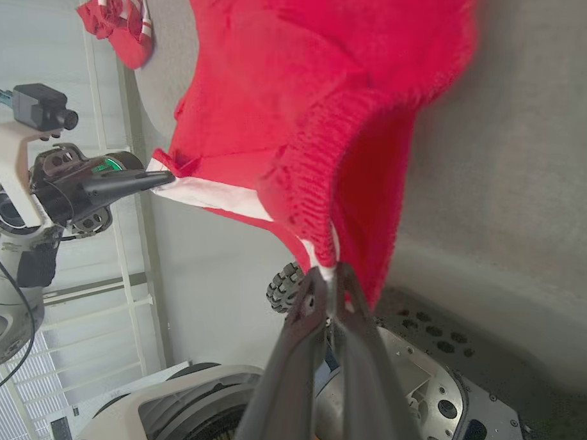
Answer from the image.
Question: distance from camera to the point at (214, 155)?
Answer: about 0.28 m

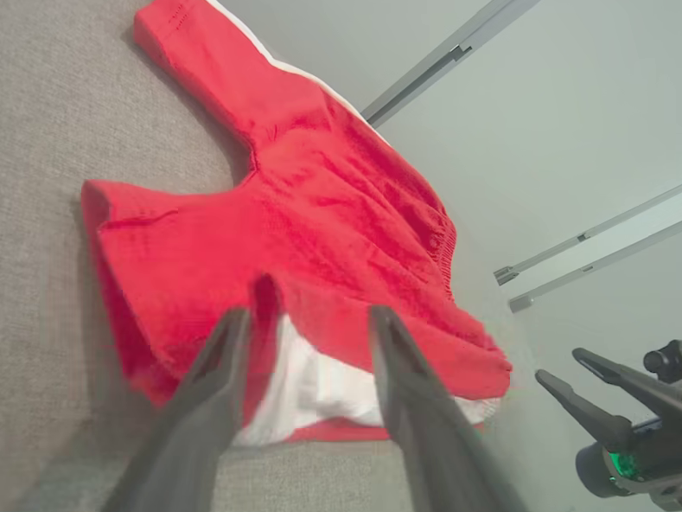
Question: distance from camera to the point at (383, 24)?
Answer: about 0.74 m

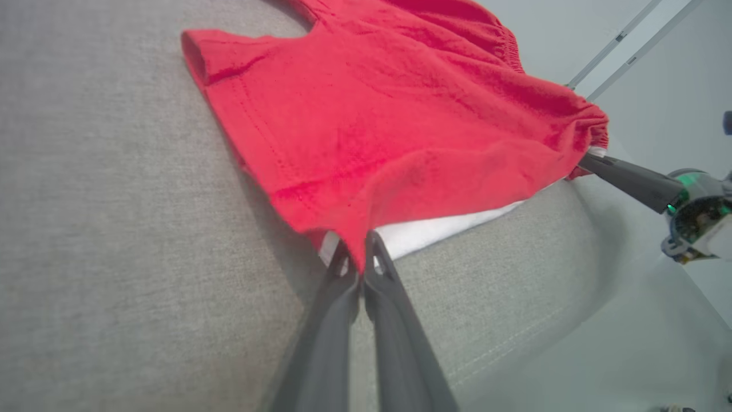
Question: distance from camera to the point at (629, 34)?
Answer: about 1.13 m

